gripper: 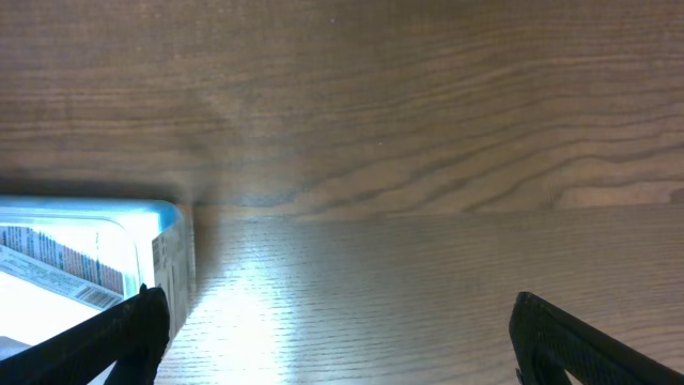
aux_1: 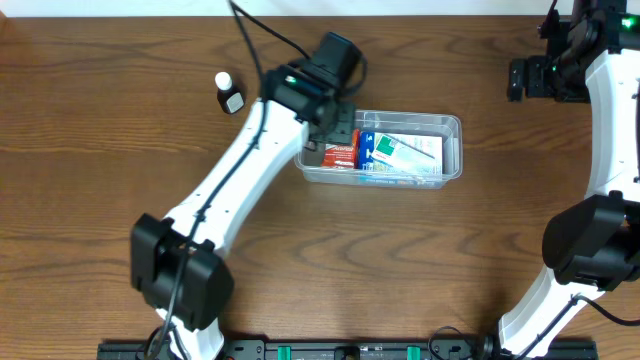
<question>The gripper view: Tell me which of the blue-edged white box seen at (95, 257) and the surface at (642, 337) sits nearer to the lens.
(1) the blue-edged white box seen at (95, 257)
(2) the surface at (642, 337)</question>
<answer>1</answer>
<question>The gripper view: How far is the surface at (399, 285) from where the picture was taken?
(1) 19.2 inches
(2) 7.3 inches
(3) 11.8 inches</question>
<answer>3</answer>
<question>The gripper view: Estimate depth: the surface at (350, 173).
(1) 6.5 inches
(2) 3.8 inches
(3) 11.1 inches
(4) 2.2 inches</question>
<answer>3</answer>
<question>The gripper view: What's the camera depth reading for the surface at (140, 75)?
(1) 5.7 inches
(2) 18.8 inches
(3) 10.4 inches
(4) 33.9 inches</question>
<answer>3</answer>
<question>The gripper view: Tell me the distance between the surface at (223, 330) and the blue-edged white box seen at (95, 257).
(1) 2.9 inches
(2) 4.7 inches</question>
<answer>2</answer>
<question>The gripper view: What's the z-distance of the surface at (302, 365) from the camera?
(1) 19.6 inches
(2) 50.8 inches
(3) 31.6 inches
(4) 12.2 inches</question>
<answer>4</answer>
